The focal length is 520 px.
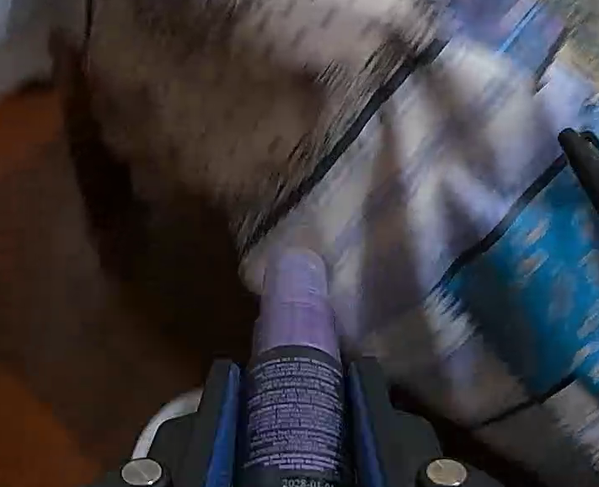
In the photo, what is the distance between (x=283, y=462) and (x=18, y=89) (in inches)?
35.45

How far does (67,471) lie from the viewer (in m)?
0.554

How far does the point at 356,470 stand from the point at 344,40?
0.228 m

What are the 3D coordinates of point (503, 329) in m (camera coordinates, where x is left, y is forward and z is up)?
(-0.137, 0.325, -0.058)

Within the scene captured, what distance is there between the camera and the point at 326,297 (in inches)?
5.55

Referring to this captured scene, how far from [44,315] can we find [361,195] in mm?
519

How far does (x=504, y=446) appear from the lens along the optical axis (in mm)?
371

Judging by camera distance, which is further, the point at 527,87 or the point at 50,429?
the point at 50,429

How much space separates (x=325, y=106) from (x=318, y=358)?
188mm

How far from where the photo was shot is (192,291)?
704mm

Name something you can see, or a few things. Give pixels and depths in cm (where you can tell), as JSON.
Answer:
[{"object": "dark purple spray bottle", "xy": [293, 419], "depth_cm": 10.0}, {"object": "patchwork quilt", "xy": [548, 124]}, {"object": "brown floor", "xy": [1, 360], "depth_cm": 59.3}]

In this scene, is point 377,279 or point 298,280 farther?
point 377,279

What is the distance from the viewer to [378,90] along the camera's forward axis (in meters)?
0.278

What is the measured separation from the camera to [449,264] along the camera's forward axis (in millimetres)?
322

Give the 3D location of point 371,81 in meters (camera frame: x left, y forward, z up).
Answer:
(-0.040, 0.275, 0.090)

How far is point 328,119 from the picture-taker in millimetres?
277

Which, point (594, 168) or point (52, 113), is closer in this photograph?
point (594, 168)

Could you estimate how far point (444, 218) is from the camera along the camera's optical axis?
31.1cm
